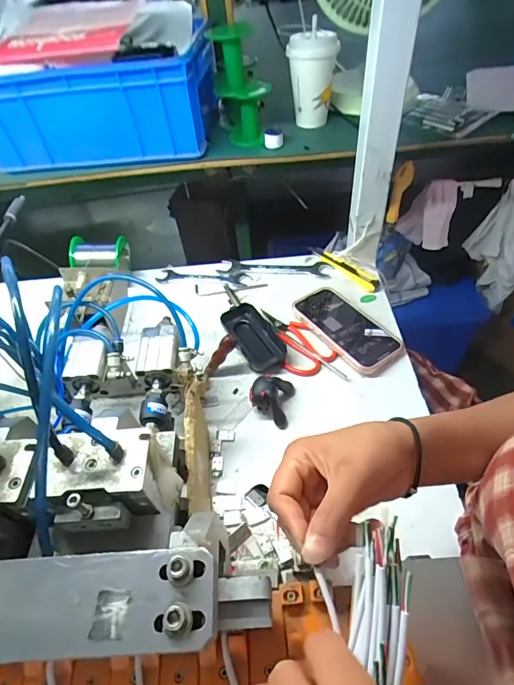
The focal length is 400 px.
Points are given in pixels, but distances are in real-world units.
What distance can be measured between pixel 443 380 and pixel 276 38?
0.777 metres

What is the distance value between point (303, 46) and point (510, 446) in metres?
0.577

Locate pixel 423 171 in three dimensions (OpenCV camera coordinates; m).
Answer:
(0.325, -0.335, 0.789)

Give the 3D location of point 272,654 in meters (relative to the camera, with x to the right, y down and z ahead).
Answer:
(0.009, 0.178, 0.230)

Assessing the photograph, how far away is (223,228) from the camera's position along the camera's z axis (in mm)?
1679

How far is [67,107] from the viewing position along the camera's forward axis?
0.561 meters

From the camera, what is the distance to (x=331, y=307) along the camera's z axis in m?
0.566

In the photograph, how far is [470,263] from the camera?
40.19 inches

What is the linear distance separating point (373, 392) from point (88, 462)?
0.342 m

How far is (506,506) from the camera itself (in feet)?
0.806

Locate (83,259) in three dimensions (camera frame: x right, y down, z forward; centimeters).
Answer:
(-25.7, -12.3, 59.8)

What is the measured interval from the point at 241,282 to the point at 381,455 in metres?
0.426

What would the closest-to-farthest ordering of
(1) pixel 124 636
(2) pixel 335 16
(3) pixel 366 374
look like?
(1) pixel 124 636 → (3) pixel 366 374 → (2) pixel 335 16

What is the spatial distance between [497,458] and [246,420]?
0.884 feet

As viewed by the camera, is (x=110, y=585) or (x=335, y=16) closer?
(x=110, y=585)

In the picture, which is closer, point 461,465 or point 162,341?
point 461,465

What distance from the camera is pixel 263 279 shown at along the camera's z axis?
633mm

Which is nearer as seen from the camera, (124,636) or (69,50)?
(124,636)

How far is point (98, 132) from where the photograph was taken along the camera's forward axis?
58.8cm

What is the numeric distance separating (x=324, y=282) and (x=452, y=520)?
1.177 feet

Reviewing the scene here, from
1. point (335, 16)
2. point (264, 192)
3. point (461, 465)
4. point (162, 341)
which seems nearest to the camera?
point (461, 465)

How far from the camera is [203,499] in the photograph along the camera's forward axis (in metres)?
0.408

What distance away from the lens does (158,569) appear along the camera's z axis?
0.632ft
